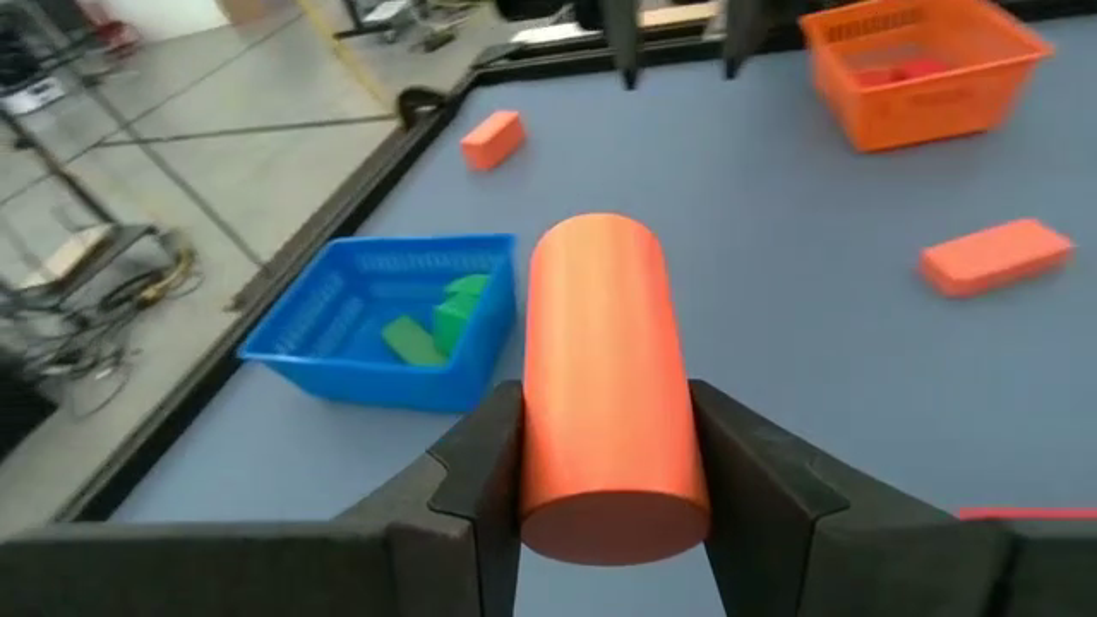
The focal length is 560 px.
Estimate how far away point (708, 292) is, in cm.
35.3
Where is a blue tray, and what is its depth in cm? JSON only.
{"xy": [374, 280], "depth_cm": 41.6}
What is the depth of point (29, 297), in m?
2.37
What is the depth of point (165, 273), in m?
2.52
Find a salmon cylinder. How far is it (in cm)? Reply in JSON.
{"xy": [614, 494], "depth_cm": 8.0}
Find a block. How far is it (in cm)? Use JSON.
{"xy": [1000, 256], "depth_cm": 29.5}
